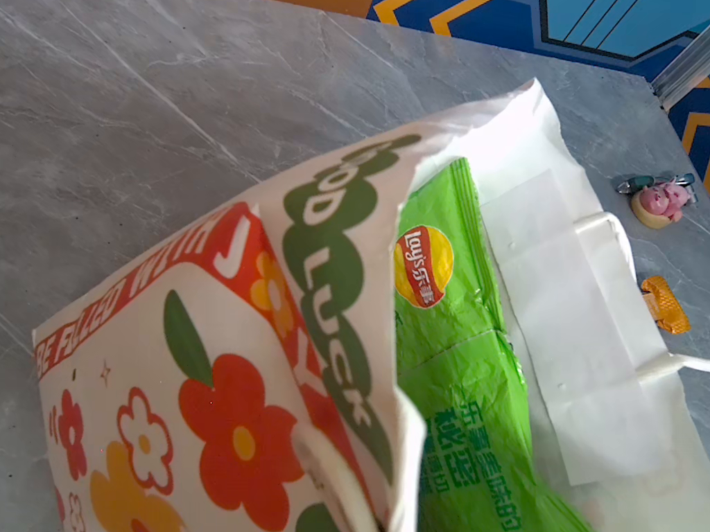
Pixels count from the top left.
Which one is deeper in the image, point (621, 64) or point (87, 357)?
The farther one is point (621, 64).
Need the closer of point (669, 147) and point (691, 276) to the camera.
Looks like point (691, 276).
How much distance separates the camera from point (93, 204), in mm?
Looks like 381 mm.
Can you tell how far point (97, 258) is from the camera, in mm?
364 mm from the camera.
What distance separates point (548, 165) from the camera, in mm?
The camera is 210 mm from point (548, 165).
